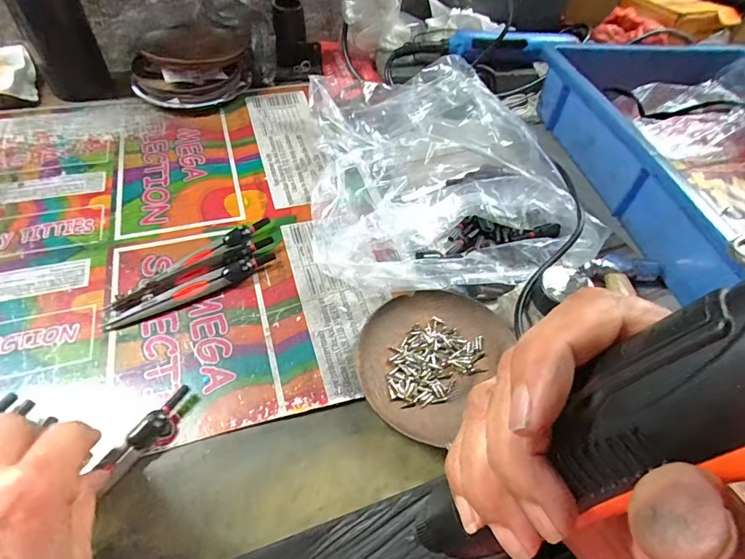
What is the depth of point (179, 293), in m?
0.32
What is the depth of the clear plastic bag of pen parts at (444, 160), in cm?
41.9
